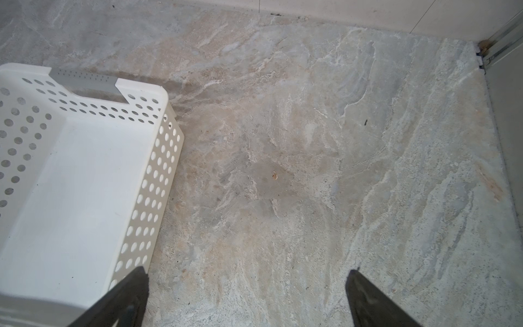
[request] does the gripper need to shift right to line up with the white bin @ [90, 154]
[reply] No.
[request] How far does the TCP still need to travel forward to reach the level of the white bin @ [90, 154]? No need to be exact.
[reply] I'd say 19 centimetres.
